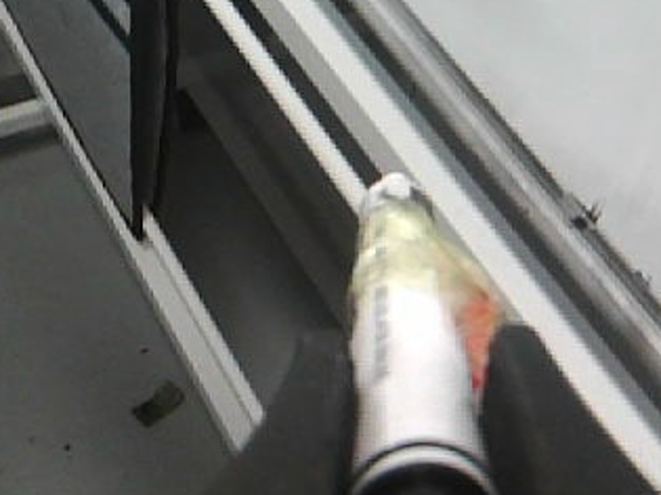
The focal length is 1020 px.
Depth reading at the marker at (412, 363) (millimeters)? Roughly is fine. Depth: 113 mm.
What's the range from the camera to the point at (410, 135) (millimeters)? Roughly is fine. 383 mm.
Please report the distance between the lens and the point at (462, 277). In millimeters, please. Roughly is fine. Roughly 150 mm.
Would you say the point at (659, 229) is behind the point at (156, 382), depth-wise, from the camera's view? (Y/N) N
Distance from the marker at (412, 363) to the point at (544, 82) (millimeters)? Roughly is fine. ~199 mm
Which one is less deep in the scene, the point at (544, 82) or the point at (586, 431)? The closer one is the point at (586, 431).
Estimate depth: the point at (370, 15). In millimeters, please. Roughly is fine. I'd estimate 362 mm.
